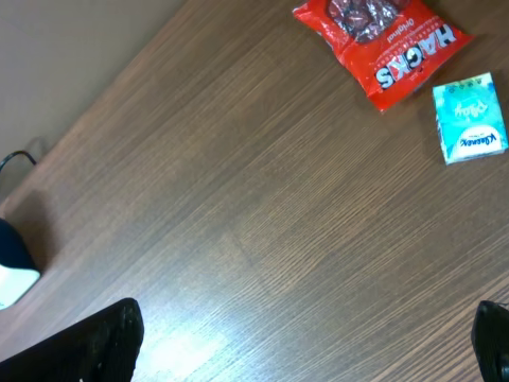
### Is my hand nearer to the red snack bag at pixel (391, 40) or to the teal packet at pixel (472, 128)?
The teal packet

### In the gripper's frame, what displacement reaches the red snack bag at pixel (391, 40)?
8.3 cm right / 6.5 cm up / 30.7 cm forward

